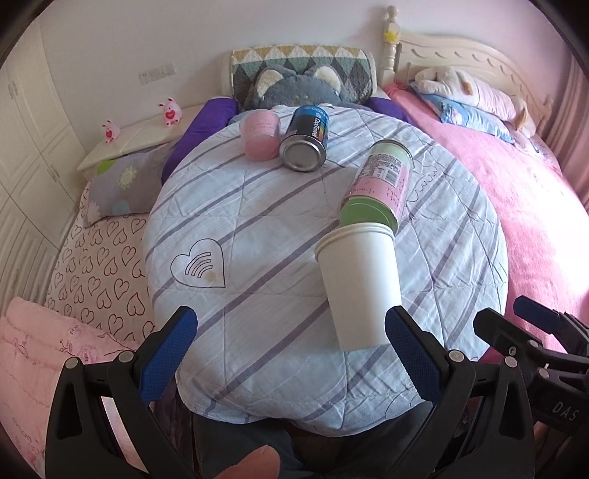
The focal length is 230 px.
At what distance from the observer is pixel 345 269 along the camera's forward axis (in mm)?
168

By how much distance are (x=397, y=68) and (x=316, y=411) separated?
4.659ft

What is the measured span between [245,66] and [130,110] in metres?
0.88

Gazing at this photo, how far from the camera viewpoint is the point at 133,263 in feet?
2.40

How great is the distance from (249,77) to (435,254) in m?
1.04

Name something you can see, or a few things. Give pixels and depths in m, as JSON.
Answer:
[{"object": "round striped cloth table", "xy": [258, 228], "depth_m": 0.255}, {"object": "pink container", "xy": [260, 135], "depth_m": 0.296}, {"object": "black-and-blue can", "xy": [306, 138], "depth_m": 0.270}, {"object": "white paper cup", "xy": [359, 284], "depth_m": 0.163}, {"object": "green-and-pink can", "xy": [379, 184], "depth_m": 0.204}]

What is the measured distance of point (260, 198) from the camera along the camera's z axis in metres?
0.28

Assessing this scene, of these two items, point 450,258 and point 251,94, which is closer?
point 450,258

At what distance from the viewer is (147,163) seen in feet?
2.74

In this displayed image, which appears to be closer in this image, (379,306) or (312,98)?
(379,306)

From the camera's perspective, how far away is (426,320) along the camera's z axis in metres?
0.18

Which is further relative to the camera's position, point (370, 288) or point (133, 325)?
point (133, 325)

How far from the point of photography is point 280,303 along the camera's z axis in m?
0.20

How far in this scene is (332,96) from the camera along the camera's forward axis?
798mm

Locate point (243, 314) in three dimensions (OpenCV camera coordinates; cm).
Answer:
(-4.2, 6.7, 20.0)

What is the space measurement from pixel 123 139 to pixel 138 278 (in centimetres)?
95.1

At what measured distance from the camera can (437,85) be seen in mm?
733

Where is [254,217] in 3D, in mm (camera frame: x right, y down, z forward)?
(-41, -29, 265)
